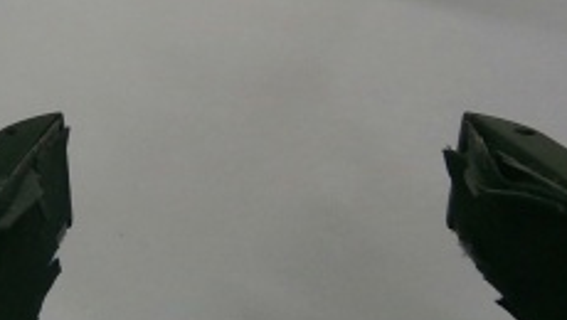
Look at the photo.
**Which has the larger distance to the camera, the surface at (494,232) or the surface at (395,279)?
(A) the surface at (395,279)
(B) the surface at (494,232)**
A

**Which has the larger distance to the camera, the surface at (334,84) or the surface at (442,296)?
(A) the surface at (334,84)
(B) the surface at (442,296)**
A

**How far is the surface at (395,279) located from the surface at (294,136)?
(A) 5.9 cm
(B) 4.0 cm**
A

**Find the distance between the surface at (154,144) and the camera.
(A) 19.1 cm
(B) 10.0 cm**
A

**please estimate depth for the surface at (444,45)
(A) 10.4 cm
(B) 21.8 cm**
B

**Measure how far the surface at (334,84) and the surface at (444,45) are from each other.
(A) 9.8 cm
(B) 4.9 cm**
B

**i need the depth for the surface at (294,136)
(A) 19.4 cm
(B) 11.5 cm**
A

**From the surface at (442,296), how far is the surface at (154,144)?
(A) 7.3 cm
(B) 15.3 cm
(C) 10.6 cm**
C

